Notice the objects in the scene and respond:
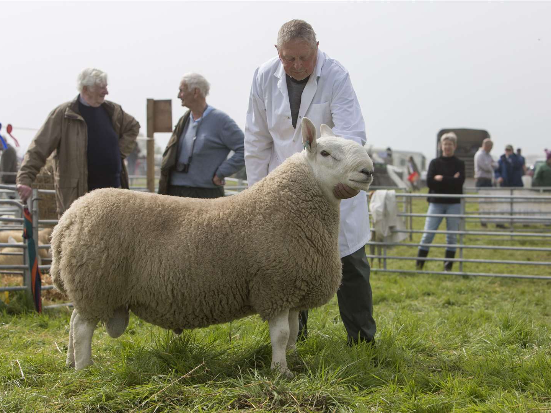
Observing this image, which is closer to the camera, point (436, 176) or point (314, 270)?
point (314, 270)

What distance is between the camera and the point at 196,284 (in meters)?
3.14

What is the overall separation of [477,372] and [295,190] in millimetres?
1440

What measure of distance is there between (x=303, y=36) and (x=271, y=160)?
0.90m

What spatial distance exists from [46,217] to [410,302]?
416 cm

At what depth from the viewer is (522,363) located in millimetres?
3400

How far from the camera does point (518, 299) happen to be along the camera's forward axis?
622 centimetres

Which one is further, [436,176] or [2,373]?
[436,176]

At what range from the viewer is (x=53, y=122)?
4.69 meters

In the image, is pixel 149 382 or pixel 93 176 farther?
pixel 93 176

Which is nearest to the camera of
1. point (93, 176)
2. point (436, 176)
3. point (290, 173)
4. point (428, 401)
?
point (428, 401)

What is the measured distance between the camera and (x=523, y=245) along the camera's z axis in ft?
34.5

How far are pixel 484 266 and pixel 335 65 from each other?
19.0 ft

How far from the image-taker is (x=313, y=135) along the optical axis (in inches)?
125

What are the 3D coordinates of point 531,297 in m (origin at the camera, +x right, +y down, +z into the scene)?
(2.78, 0.99, 6.32)

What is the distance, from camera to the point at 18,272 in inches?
236

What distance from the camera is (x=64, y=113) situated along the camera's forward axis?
4710 millimetres

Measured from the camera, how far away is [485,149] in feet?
42.7

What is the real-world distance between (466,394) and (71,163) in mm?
3442

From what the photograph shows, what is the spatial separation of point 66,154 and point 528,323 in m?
3.86

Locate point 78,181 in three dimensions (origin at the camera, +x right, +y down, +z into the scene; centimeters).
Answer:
(-162, -21, 473)

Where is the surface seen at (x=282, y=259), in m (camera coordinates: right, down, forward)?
(0.04, 0.28, 3.10)

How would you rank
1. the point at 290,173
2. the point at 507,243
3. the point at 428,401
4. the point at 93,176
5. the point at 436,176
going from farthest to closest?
the point at 507,243 → the point at 436,176 → the point at 93,176 → the point at 290,173 → the point at 428,401
